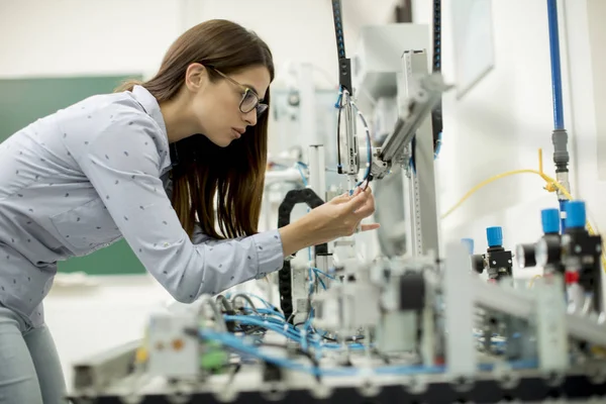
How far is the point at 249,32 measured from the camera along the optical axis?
1.29 m

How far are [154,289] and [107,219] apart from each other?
2.41 m

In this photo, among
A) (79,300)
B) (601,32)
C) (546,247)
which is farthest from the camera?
(79,300)

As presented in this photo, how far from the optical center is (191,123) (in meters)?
1.31

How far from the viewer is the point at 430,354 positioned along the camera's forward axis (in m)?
0.63

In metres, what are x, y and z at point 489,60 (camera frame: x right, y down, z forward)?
(0.72, -0.55, 2.17)

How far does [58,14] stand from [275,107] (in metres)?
1.61

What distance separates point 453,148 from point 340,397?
231 cm

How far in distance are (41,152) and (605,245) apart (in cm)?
125

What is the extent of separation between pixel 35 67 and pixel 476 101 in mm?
2677

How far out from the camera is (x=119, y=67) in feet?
11.6

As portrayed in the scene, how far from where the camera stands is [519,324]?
70 cm

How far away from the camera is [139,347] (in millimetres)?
750

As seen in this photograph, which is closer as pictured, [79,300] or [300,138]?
[300,138]

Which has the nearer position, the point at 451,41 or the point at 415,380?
the point at 415,380

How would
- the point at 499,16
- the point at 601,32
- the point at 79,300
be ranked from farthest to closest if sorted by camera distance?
1. the point at 79,300
2. the point at 499,16
3. the point at 601,32

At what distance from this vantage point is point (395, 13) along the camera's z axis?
3.54 m

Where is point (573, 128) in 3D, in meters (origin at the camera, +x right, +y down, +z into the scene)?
(0.71, -0.19, 1.49)

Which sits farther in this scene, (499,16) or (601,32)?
(499,16)

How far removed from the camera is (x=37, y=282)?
3.65 feet

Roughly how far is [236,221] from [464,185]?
1395 millimetres

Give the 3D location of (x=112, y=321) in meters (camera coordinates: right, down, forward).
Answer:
(-1.12, 0.70, 3.31)

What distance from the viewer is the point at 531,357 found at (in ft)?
2.19
